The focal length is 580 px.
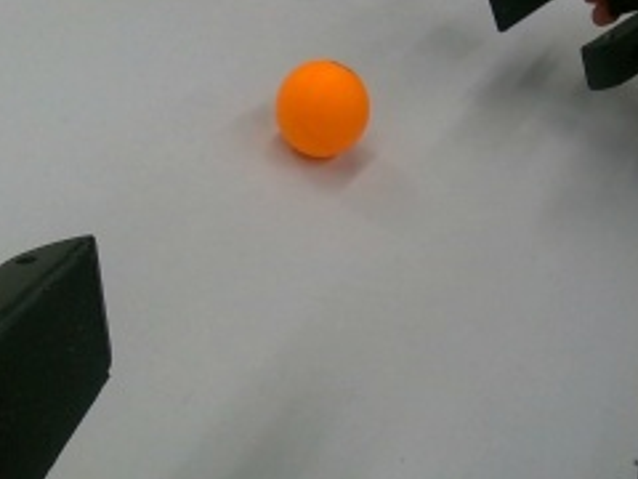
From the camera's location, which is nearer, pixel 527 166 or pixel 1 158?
pixel 1 158

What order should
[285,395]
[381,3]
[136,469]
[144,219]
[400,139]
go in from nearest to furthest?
[136,469]
[285,395]
[144,219]
[400,139]
[381,3]

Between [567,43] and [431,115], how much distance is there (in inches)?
5.99

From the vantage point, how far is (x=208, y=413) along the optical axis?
0.556 feet

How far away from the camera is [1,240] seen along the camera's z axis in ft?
0.64

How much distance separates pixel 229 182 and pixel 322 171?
41mm

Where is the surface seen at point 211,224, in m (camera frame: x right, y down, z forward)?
(-0.040, -0.005, 0.218)

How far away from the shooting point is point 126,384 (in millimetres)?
170

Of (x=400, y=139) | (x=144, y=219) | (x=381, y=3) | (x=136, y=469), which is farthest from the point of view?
(x=381, y=3)

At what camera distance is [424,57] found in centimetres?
33.5

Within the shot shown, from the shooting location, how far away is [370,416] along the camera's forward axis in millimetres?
179

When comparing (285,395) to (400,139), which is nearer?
(285,395)

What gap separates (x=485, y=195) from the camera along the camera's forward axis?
0.26 meters

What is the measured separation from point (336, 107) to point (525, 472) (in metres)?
0.15

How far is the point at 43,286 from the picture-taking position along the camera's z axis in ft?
0.25

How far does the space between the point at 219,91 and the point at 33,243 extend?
11.7 cm

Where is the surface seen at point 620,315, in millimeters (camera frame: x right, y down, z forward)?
(122, 31, 229)

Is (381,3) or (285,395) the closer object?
(285,395)

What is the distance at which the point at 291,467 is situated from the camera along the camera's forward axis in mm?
164

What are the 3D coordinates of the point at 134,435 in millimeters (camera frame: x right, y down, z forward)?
(-52, 55, 161)

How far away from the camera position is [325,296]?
0.677 feet

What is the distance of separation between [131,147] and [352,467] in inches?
5.98
